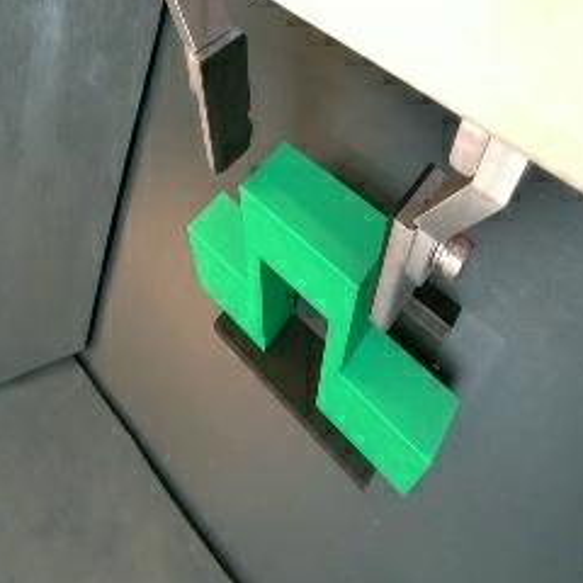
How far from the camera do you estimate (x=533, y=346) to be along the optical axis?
196mm

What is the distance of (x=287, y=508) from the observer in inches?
10.87

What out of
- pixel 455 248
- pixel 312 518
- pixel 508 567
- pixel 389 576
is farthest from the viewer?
pixel 312 518

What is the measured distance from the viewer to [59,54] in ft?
0.924

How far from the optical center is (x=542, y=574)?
20.2 centimetres

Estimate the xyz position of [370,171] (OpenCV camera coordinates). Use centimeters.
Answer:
(4.7, -5.4, 22.8)

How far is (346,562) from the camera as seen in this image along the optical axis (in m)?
0.257

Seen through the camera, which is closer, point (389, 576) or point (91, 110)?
point (389, 576)

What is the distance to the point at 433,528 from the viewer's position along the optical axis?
0.746 feet

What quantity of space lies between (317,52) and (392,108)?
56 millimetres

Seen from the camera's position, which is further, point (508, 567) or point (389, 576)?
point (389, 576)

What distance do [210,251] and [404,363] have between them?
0.115 m

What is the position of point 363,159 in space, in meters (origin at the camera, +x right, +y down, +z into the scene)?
(0.043, -0.060, 0.229)

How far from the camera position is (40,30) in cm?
27.4

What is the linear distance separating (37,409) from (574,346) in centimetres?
43.0

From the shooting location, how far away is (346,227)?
15.2 centimetres

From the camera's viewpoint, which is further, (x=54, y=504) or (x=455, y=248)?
(x=54, y=504)

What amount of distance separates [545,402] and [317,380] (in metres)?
0.120

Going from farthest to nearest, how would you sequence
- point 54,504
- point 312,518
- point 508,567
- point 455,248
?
1. point 54,504
2. point 312,518
3. point 508,567
4. point 455,248

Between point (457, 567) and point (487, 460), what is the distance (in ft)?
0.177

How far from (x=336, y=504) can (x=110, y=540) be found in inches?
7.84

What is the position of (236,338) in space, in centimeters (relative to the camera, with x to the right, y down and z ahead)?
(-3.5, 2.3, 24.2)

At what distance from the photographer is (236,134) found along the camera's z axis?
16.2cm
